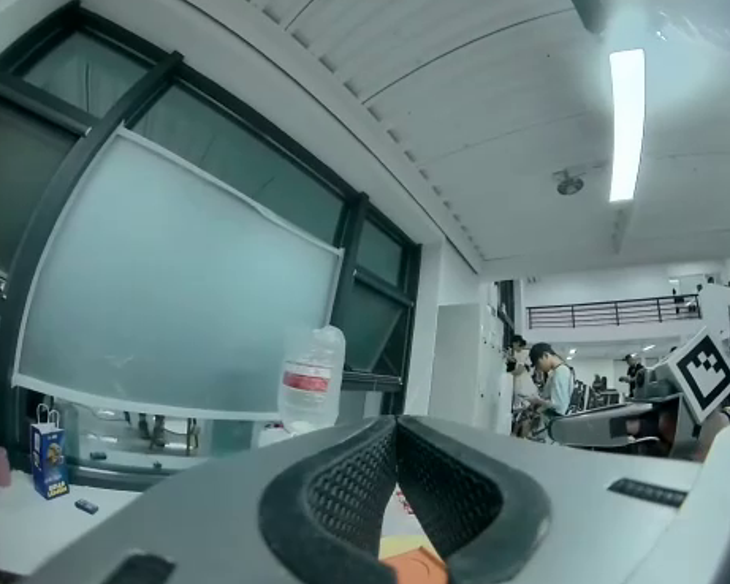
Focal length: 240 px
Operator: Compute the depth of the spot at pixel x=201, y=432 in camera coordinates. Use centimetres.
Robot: It's roughly 115.4 centimetres from the lens.
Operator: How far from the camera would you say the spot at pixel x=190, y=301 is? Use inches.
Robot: It's about 42.7 inches away.
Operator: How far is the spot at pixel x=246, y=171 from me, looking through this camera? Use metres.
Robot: It's 1.411 metres away.
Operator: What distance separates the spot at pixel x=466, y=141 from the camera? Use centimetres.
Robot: 158.7 centimetres or so.
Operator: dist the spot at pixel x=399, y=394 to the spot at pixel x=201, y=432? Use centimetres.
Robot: My estimate is 161.5 centimetres.
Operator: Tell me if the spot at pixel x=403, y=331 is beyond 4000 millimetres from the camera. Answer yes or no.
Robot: No.
